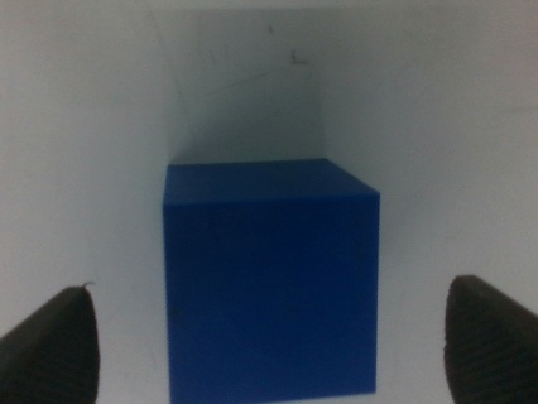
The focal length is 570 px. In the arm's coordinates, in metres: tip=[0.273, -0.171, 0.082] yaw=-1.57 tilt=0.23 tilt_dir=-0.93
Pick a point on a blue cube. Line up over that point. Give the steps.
Blue cube: at (273, 221)
Going straight down, the gripper lands at: (257, 296)
Gap right in the image ≈ 0.005 m
Gap up in the image ≈ 0.017 m
Image right, in the arm's axes = (cos(yaw), sin(yaw)) = (cos(-1.57), sin(-1.57)) = (0.001, -1.000)
Image up, in the arm's axes = (-sin(yaw), cos(yaw)) = (1.000, 0.001)
Move = gap right × image right + gap up × image up = 0.005 × (0.001, -1.000) + 0.017 × (1.000, 0.001) = (0.017, -0.005) m
Goal = tip + move = (0.273, -0.171) + (0.017, -0.005) = (0.290, -0.176) m
Distance to move = √(0.017² + (-0.005)²) = 0.018 m
Lined up before moving (within 0.02 m)? 0.018 < 0.02, so yes
